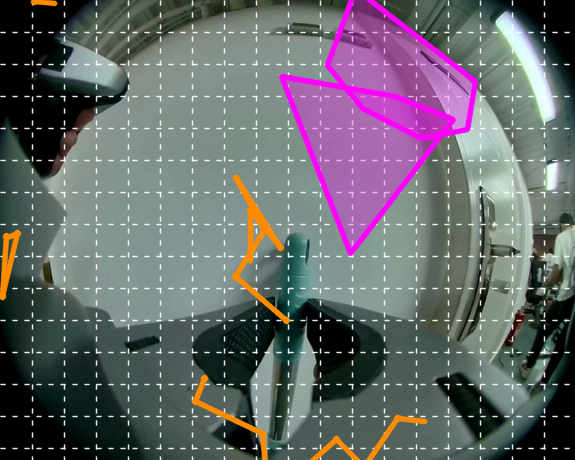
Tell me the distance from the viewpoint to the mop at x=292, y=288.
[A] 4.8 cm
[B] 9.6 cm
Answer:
[B]
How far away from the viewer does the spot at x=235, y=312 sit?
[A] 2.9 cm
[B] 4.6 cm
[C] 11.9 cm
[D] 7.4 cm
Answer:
[D]
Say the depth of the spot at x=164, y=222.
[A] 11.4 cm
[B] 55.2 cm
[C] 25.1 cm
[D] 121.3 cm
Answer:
[A]
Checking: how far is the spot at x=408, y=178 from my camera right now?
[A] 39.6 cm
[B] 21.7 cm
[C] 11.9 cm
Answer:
[C]
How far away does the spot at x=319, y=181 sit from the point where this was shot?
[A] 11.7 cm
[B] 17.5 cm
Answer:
[A]
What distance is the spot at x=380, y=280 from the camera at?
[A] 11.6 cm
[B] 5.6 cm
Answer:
[A]
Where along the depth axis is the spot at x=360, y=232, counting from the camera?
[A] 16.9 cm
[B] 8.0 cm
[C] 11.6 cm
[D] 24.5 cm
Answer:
[C]
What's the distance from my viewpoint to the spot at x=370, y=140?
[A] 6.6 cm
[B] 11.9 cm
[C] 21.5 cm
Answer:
[B]
